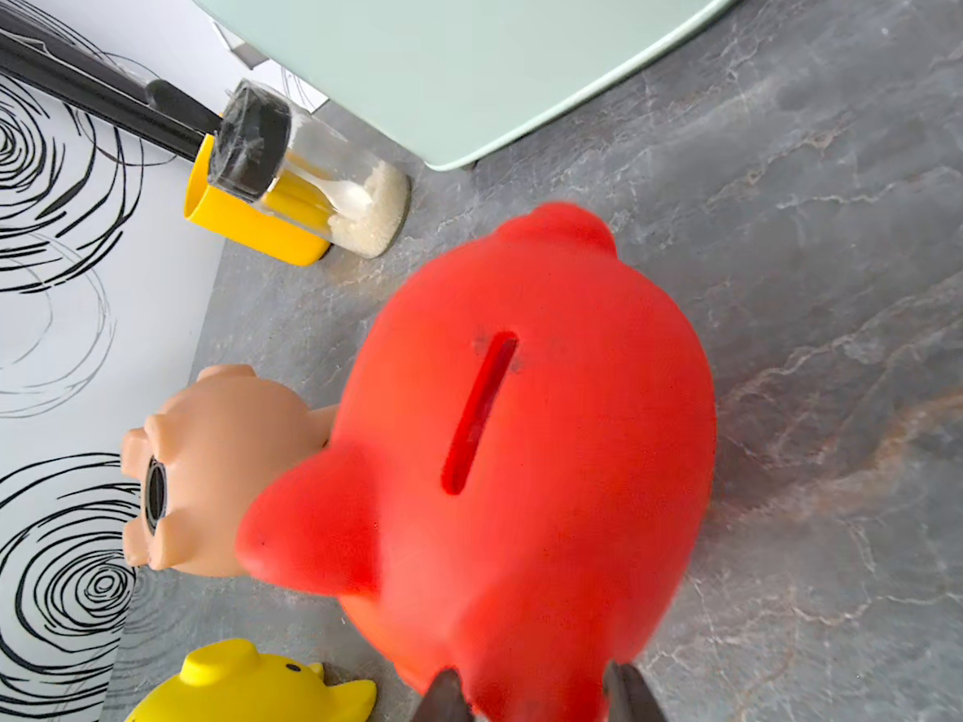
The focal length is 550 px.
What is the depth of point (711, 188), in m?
0.209
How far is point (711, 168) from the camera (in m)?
0.211
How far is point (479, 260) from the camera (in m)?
0.125
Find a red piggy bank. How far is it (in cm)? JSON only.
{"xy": [493, 513], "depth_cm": 9.9}
